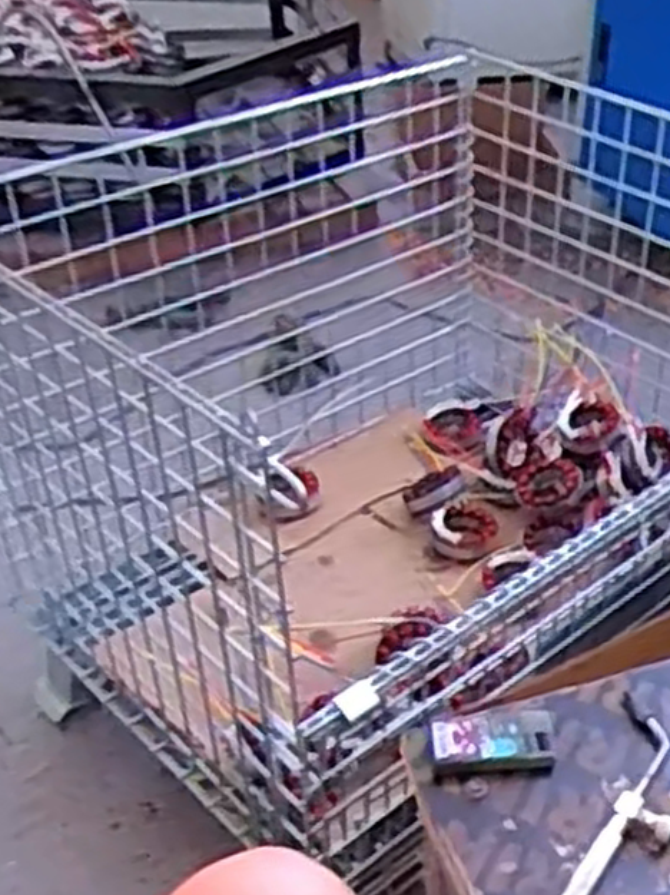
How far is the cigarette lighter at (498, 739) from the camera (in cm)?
63.1
